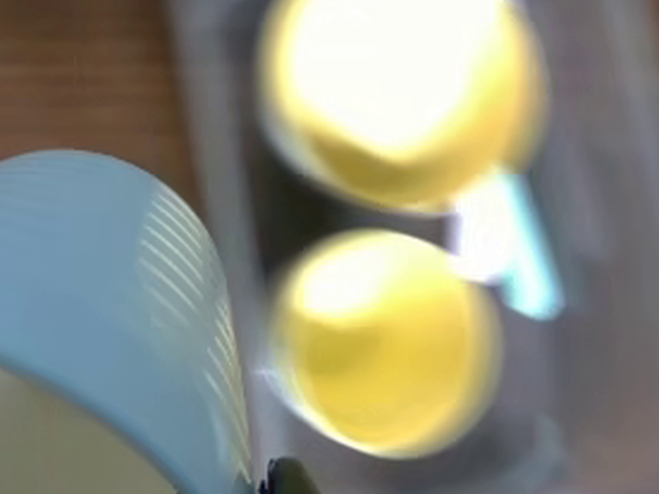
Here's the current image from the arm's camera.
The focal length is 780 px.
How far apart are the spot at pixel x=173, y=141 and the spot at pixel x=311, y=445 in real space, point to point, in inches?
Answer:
6.4 in
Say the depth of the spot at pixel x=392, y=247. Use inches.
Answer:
10.6 in
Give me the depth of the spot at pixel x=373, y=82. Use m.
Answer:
0.350 m
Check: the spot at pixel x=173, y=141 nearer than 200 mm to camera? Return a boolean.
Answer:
False
